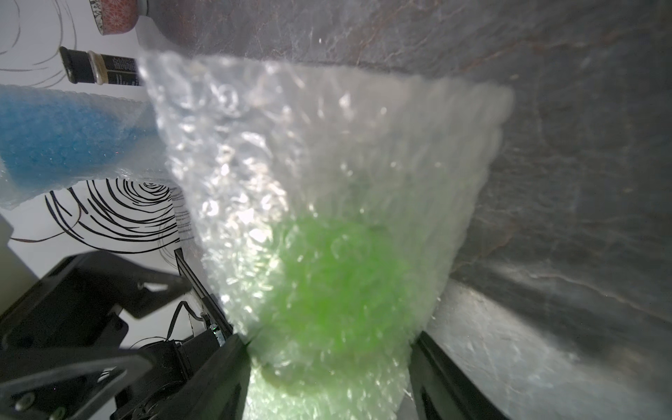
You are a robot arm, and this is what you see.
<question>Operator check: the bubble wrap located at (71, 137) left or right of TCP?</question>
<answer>Going by the photo, left.</answer>
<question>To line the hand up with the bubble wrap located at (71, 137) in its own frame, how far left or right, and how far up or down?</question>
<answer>Shift 25.4 cm left and 4.4 cm up.</answer>
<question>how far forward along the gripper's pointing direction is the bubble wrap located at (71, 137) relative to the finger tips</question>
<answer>It's 16.9 cm.</answer>
